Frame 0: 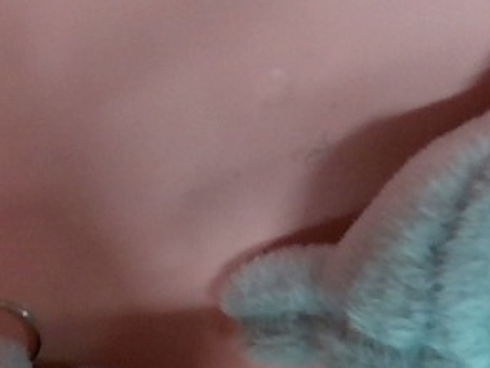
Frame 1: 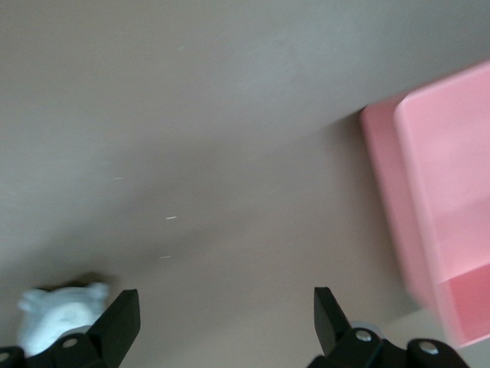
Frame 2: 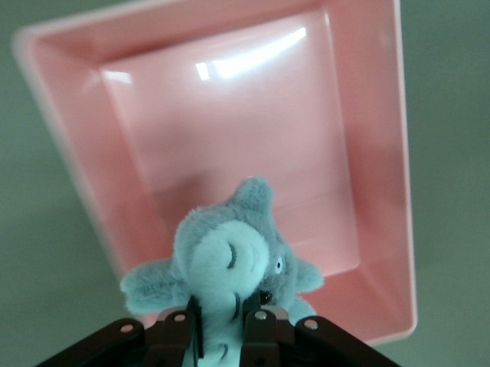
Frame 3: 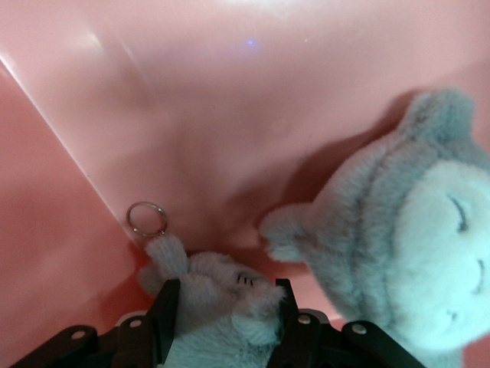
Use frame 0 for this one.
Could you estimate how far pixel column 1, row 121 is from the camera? Maybe 17.2 cm.
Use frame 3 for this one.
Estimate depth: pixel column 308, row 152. About 15.1 cm from the camera.
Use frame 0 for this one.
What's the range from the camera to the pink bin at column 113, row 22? That's 16.2 cm.
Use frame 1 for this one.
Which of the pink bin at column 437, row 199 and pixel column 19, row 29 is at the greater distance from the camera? It's the pink bin at column 437, row 199.
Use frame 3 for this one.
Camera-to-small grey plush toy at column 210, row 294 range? 13.7 cm from the camera.
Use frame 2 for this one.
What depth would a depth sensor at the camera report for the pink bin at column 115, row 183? Maybe 25.3 cm.
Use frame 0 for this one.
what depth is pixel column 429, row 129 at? About 18.0 cm from the camera.
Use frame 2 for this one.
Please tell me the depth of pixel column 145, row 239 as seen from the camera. Roughly 28.6 cm from the viewpoint.
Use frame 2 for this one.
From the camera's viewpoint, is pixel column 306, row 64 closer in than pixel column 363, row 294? yes
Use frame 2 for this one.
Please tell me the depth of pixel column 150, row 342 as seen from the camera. I'd estimate 10.8 cm.
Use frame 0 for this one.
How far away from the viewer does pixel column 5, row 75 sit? Depth: 16.6 cm.
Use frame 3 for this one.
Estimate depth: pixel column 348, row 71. Maybe 13.1 cm.
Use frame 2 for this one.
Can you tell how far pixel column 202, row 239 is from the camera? Around 13.8 cm.
